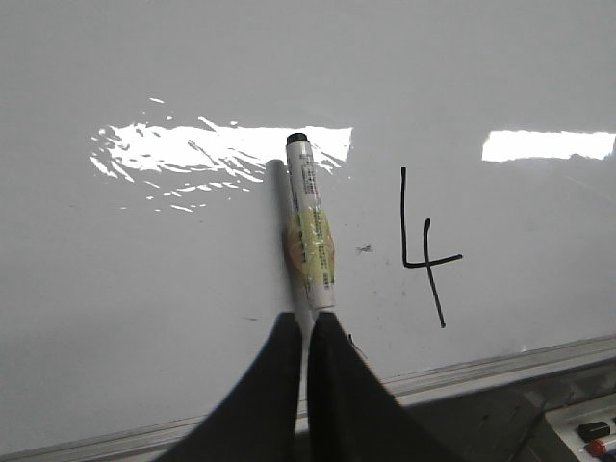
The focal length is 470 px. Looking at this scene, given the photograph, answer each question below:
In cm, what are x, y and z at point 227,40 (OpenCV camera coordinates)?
(-5.2, -11.0, 30.8)

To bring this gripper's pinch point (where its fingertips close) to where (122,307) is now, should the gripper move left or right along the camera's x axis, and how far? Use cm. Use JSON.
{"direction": "left", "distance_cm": 9.6}

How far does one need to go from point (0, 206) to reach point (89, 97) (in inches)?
2.93

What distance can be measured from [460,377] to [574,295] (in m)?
0.136

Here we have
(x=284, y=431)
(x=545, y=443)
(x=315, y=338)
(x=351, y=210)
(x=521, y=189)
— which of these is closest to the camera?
(x=284, y=431)

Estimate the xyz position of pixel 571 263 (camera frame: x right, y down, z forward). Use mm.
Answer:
(211, 41, 384)

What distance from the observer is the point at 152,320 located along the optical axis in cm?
25.2

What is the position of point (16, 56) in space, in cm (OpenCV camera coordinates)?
(-15.7, -8.4, 25.7)

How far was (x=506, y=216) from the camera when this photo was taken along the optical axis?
0.366 m

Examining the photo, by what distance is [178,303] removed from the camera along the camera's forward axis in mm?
258

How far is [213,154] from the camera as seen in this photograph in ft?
0.938

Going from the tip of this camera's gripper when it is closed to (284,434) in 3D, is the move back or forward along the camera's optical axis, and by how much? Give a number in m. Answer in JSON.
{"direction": "back", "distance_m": 0.050}

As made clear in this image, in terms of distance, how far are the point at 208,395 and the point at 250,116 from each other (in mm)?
166

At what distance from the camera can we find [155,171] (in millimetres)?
271

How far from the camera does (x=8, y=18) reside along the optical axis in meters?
0.260

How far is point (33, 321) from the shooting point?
9.13 inches

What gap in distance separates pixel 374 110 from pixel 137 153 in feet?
0.547

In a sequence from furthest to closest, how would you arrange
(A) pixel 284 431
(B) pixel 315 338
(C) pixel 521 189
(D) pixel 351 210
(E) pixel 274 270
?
(C) pixel 521 189, (D) pixel 351 210, (E) pixel 274 270, (B) pixel 315 338, (A) pixel 284 431

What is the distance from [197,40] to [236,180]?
0.305 ft

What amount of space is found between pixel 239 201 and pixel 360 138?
0.332ft

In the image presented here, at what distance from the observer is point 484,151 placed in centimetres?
37.3

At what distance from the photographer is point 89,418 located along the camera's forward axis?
9.05 inches

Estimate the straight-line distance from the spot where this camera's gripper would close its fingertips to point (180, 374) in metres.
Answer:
0.158

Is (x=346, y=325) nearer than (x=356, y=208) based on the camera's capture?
Yes

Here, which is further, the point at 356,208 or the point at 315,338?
the point at 356,208

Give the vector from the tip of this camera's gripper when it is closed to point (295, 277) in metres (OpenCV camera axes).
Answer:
(-0.008, 0.007, 0.170)

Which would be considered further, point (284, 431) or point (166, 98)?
point (166, 98)
